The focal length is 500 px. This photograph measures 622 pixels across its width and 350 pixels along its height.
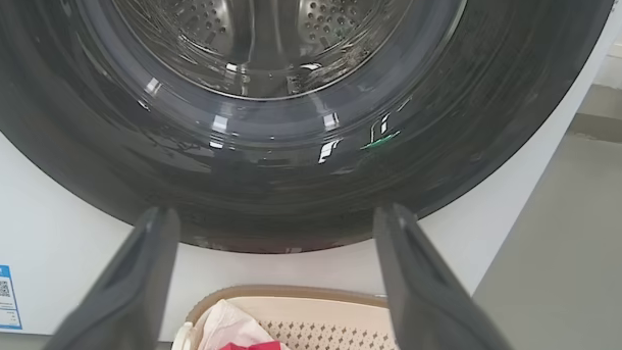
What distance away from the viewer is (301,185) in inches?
17.52

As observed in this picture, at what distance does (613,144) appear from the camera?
1499mm

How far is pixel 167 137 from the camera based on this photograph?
423mm

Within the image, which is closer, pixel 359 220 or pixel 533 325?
pixel 359 220

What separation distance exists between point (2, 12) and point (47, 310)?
356 millimetres

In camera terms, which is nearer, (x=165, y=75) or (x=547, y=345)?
(x=165, y=75)

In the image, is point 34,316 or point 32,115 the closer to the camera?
point 32,115

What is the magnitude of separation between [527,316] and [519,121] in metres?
0.518

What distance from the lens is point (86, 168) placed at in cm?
40.7

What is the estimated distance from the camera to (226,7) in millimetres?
418

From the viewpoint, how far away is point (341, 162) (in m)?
0.444

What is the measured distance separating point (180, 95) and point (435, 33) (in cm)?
22.7

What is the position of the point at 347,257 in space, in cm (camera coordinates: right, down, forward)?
(4.1, 9.2, 54.9)

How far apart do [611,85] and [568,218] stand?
0.878m

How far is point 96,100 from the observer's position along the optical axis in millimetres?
390

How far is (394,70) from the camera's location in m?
0.451

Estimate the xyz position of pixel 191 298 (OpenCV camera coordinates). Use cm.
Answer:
(-13.5, 14.2, 56.0)

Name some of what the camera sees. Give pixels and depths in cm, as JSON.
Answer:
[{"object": "drum", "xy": [254, 8], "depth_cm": 42.1}]
